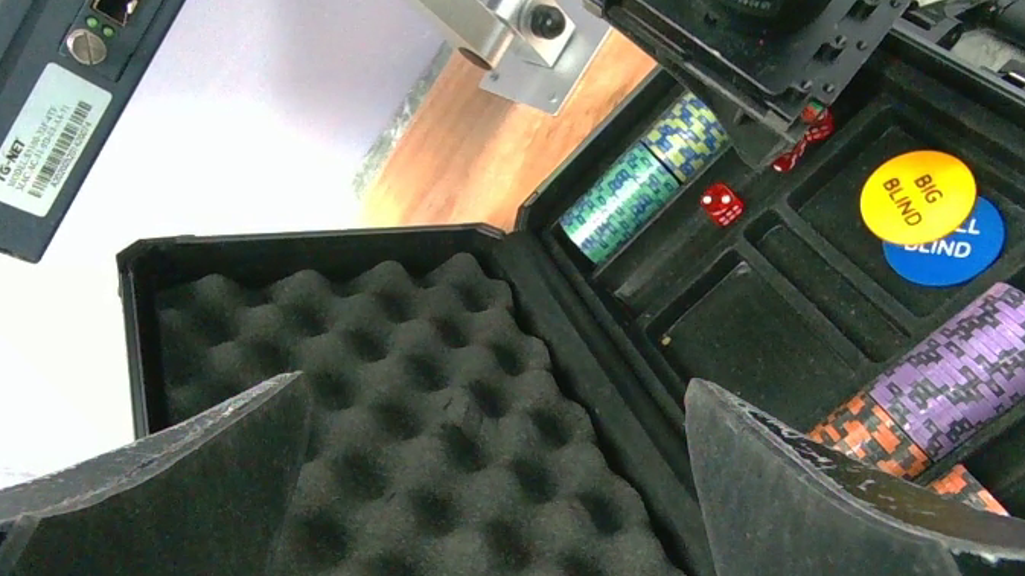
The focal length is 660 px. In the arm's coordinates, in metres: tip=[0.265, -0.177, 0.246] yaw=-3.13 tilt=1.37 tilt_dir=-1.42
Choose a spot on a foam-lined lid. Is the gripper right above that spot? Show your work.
Foam-lined lid: at (413, 404)
Going straight down, the gripper lands at: (778, 517)
Offset right in the image ~ -0.133 m
Offset up in the image ~ 0.050 m
Image right, in the arm's axes = (cos(yaw), sin(yaw)) = (cos(-3.13), sin(-3.13)) = (-1.000, -0.012)
Image up, in the arm's axes = (-sin(yaw), cos(yaw)) = (0.012, -1.000)
Move = offset right * image right + offset up * image up = -0.133 * (-1.000, -0.012) + 0.050 * (0.012, -1.000) = (0.134, -0.048) m
Target = tip + move = (0.265, -0.177) + (0.134, -0.048) = (0.399, -0.225) m
Length of the move = sqrt(0.134**2 + (-0.048)**2) = 0.142 m
Lined up (within 0.02 m)? 0.142 >= 0.02, so no
